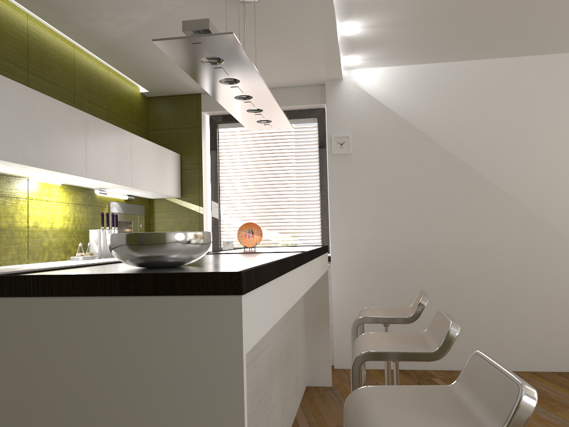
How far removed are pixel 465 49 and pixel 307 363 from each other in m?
2.93

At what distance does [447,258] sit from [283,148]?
6.22 feet

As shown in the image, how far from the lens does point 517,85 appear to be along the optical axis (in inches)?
172

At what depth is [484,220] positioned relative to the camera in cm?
435

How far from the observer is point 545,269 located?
4.26m

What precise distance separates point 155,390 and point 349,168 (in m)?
3.61

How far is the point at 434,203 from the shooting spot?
4427 mm

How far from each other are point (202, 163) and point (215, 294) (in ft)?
12.7

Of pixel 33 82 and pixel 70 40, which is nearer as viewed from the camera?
pixel 33 82

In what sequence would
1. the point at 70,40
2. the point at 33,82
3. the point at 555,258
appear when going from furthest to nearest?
1. the point at 555,258
2. the point at 70,40
3. the point at 33,82

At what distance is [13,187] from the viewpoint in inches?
119

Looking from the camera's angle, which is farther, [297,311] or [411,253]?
[411,253]

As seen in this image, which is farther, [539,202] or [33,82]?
[539,202]

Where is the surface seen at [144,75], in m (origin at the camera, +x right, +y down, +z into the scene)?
(-1.24, -1.22, 4.35)

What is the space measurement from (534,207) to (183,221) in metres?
3.25

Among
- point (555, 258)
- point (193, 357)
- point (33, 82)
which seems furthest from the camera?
point (555, 258)

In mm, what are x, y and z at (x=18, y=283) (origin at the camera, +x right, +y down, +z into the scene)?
(-662, 173, 1224)

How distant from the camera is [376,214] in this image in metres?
4.50

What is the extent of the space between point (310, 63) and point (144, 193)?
5.99ft

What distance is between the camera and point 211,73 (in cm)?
231

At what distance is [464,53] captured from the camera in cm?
426

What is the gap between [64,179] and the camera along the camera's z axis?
328cm

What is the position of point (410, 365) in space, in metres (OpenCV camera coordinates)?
(1.13, 1.36, 4.40)
